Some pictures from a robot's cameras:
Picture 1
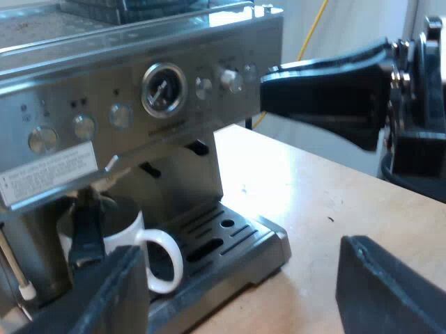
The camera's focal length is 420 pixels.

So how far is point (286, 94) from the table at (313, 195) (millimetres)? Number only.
492
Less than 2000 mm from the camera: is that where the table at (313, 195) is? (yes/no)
Yes
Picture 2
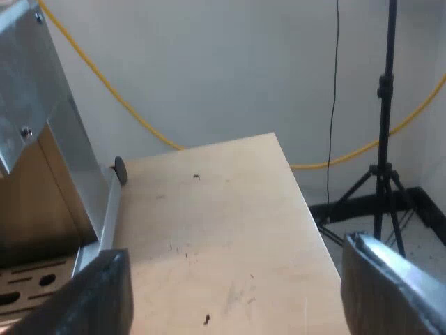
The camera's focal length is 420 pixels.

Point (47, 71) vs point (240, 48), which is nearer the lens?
point (47, 71)
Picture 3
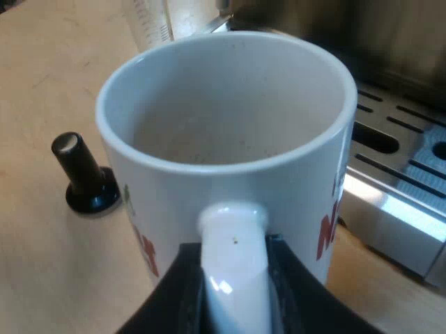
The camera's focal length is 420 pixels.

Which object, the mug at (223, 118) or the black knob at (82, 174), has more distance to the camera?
black knob
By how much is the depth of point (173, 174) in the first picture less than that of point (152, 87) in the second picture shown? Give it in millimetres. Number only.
693
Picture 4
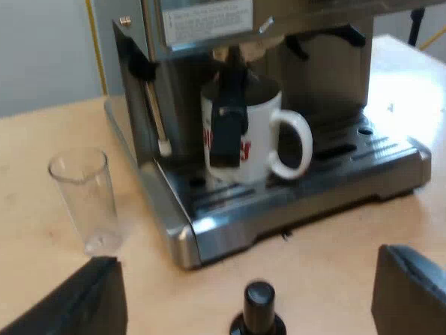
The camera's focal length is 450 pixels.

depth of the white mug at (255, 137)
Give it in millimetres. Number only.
443
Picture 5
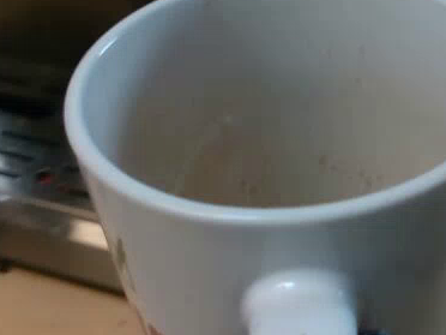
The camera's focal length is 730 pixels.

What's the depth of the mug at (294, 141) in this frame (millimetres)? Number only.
180
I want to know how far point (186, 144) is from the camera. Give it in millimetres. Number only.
169
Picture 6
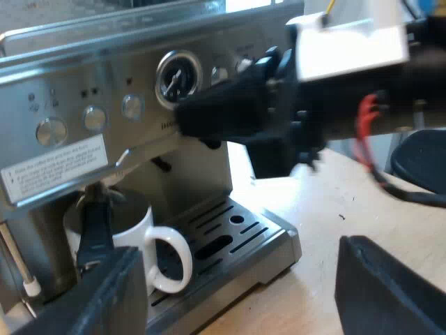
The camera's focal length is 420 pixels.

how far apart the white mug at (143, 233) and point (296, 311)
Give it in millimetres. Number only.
211
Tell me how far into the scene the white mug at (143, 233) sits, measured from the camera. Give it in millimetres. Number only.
395
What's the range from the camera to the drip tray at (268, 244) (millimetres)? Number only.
504
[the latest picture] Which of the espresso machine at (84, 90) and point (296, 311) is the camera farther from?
point (296, 311)
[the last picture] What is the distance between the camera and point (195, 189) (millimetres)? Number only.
551
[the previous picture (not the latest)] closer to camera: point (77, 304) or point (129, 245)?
point (129, 245)
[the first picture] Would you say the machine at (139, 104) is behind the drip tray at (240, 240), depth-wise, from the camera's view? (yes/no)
No
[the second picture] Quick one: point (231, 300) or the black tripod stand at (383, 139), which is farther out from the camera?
black tripod stand at (383, 139)
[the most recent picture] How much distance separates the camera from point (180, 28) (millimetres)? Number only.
316
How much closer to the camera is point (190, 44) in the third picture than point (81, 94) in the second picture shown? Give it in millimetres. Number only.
1043
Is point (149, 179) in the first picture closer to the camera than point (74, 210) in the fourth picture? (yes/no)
No
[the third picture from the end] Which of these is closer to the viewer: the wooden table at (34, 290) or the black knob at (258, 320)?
black knob
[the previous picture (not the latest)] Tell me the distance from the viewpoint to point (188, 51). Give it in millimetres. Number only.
162
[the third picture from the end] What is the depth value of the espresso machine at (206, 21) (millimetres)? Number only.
335
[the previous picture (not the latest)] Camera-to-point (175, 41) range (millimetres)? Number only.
160
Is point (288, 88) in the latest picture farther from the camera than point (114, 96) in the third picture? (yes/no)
Yes
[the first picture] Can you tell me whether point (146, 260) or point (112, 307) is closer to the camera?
point (112, 307)
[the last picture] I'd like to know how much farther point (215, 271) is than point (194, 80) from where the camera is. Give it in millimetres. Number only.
123
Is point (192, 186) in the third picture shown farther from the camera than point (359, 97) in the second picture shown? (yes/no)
No
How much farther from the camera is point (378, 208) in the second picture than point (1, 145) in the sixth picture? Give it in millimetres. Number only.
1080
